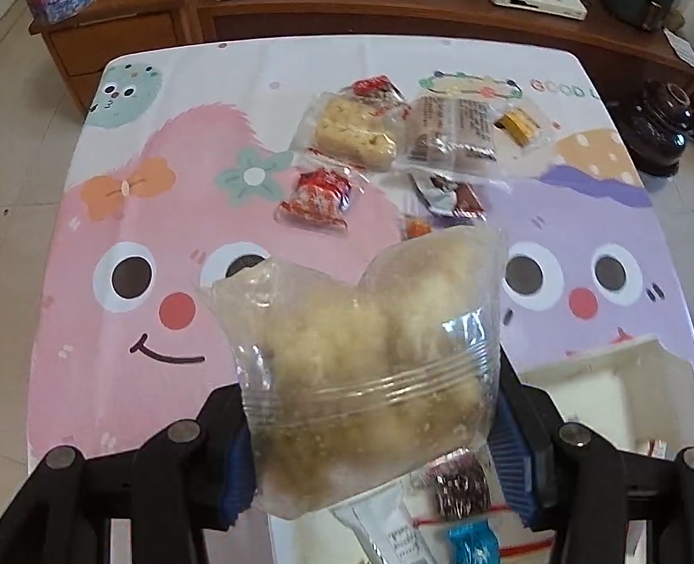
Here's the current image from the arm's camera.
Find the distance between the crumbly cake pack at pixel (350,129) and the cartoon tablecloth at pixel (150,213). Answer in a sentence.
A string stretched from the crumbly cake pack at pixel (350,129) to the cartoon tablecloth at pixel (150,213) would measure 21.2 centimeters.
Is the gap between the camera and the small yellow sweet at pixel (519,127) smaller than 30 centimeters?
no
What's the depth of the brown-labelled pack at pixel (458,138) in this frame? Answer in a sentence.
From where the picture was taken, the brown-labelled pack at pixel (458,138) is about 37.1 centimeters away.
